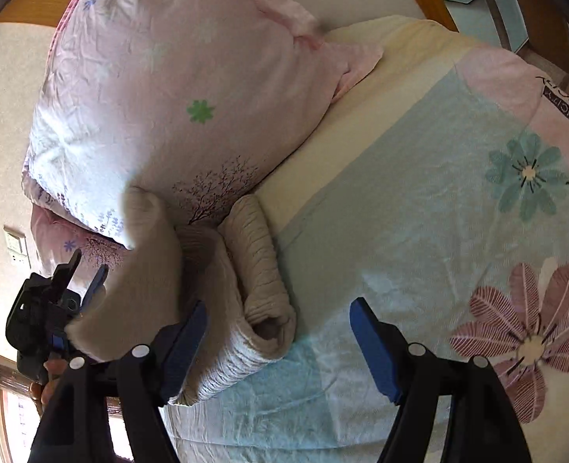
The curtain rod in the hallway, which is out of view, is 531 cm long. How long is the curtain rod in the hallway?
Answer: The curtain rod in the hallway is 531 cm long.
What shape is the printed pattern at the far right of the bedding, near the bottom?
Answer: A flower with pointed petals
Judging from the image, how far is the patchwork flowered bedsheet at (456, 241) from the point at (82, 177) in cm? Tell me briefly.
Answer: Around 37.9cm.
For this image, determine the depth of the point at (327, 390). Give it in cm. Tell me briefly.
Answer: Maybe 15.2cm.
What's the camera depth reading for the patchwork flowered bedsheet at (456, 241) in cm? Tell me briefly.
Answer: The depth is 12.3cm.
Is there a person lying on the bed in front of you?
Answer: No, nobody is lying on the bed.
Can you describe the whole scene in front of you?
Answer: You are looking at a bed covered with a pastel, flower-printed sheet, with pillows in pale pink floral fabric at the upper left. A bundle of beige-grey cloth lies beside the pillows. Black gripper parts show along the bottom edge, and another dark mechanical device is at the left.
